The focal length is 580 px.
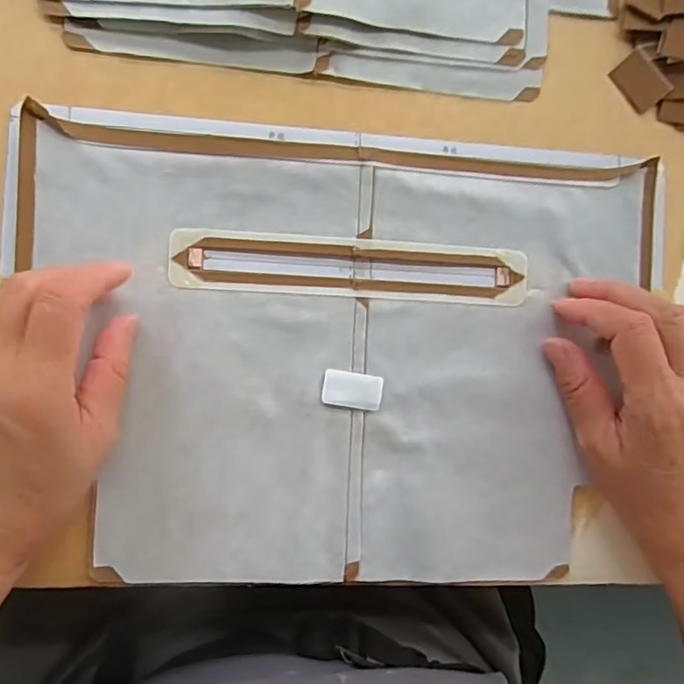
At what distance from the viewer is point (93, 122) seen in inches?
11.60

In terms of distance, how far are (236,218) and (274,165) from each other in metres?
0.035

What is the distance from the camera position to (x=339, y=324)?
12.57 inches

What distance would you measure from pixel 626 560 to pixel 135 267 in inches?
12.65

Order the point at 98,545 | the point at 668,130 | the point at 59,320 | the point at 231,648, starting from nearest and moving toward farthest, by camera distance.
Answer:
the point at 59,320 → the point at 98,545 → the point at 231,648 → the point at 668,130

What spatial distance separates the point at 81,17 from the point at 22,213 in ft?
0.354

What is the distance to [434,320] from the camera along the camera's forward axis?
1.083 feet

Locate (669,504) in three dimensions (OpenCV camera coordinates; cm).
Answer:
(16.4, 8.2, 30.5)

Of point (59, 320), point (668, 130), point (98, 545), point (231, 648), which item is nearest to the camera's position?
point (59, 320)

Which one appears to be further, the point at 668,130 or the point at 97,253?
the point at 668,130

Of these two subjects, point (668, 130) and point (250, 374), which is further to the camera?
point (668, 130)

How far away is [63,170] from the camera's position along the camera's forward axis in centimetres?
29.1

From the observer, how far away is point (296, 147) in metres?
0.316

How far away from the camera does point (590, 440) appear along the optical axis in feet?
1.062

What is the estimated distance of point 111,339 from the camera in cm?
28.2

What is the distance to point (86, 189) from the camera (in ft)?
0.964

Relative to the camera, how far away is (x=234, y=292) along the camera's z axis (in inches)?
12.16

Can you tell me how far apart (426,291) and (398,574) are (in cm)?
15.8

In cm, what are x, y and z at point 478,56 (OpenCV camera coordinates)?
(7.5, -16.1, 33.7)

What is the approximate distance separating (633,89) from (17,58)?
0.344 m

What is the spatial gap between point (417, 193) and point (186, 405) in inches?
6.79

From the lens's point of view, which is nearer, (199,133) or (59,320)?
(59,320)

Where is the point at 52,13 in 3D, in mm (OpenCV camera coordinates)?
(-152, -171, 294)
